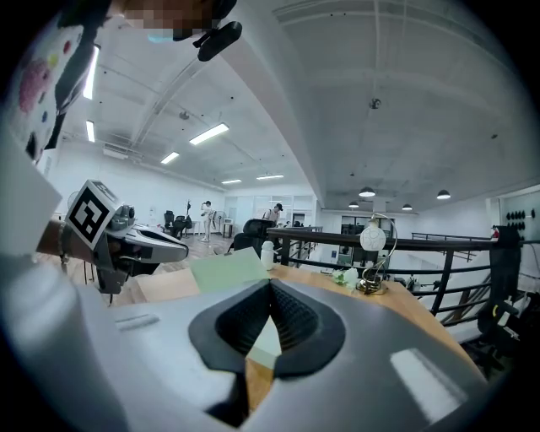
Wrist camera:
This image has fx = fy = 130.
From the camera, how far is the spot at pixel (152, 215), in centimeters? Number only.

403.7

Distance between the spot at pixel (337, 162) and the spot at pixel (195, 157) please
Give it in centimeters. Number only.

551.6

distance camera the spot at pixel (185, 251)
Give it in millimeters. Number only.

185

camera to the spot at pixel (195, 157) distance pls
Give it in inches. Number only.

181.3

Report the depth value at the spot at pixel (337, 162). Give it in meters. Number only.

3.877

